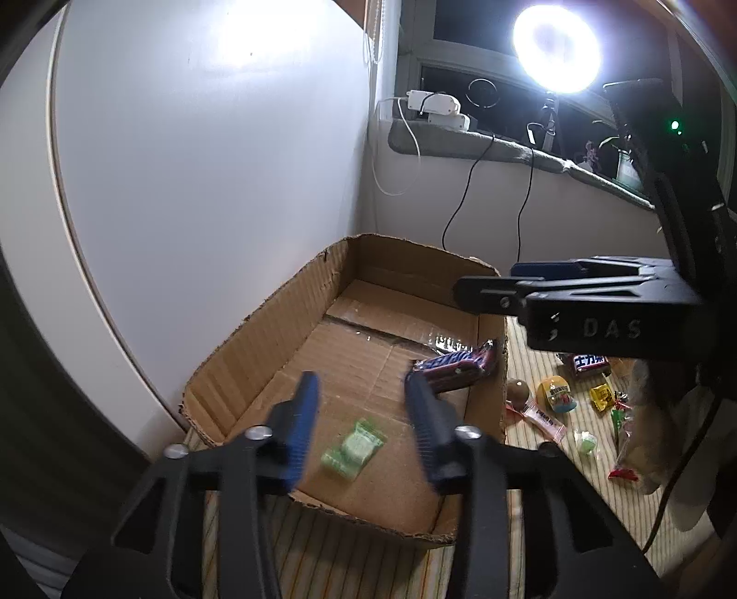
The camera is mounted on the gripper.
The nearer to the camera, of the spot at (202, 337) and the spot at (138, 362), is the spot at (138, 362).
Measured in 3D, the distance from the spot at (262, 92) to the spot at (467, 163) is 49.2 cm.
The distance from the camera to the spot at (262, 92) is 18.8 cm.
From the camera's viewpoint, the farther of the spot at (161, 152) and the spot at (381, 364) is the spot at (381, 364).
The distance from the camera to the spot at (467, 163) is 54.0 cm.
